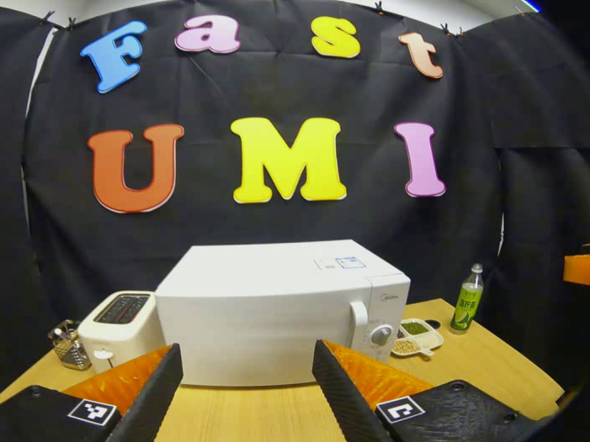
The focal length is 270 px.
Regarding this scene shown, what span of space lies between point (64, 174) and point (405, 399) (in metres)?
0.94

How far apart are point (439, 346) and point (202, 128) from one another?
93.3cm

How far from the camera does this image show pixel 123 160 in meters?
0.66

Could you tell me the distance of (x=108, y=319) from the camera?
1.190ft

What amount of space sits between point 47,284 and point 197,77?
926mm

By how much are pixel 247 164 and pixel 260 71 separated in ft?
1.22

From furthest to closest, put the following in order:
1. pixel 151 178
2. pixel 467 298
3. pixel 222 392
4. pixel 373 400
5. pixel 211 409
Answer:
pixel 151 178 → pixel 467 298 → pixel 222 392 → pixel 211 409 → pixel 373 400

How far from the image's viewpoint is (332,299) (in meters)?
0.38

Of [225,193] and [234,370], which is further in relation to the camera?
[225,193]

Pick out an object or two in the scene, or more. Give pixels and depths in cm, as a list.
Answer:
- bottle (466, 310): 54.5 cm
- white divided tray (419, 335): 56.2 cm
- white microwave oven (270, 321): 37.3 cm
- small metal holder (68, 346): 34.2 cm
- white toaster (119, 329): 34.1 cm
- round dial (381, 335): 40.6 cm

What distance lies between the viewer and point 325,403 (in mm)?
369

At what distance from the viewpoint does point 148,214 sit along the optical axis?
69.6 centimetres

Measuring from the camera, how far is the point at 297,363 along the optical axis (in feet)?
1.32

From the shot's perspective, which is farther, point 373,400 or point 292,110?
point 292,110

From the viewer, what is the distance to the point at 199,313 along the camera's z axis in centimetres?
34.9

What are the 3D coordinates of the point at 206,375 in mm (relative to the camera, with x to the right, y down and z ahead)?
(-144, 309, 381)

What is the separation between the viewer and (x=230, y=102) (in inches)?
29.31

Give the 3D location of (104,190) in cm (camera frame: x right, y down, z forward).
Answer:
(-55.6, -11.2, 64.8)
